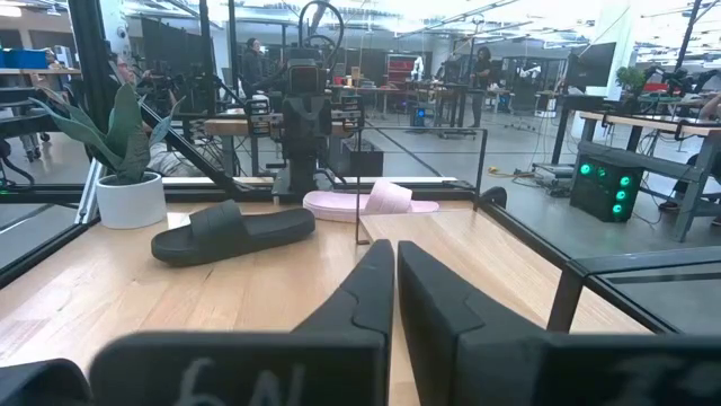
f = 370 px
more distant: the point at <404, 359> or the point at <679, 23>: the point at <679, 23>
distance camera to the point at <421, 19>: 420 cm
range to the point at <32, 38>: 340 cm
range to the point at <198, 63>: 213 cm
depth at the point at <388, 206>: 64 cm
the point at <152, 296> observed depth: 43 cm
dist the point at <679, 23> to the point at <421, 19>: 236 cm
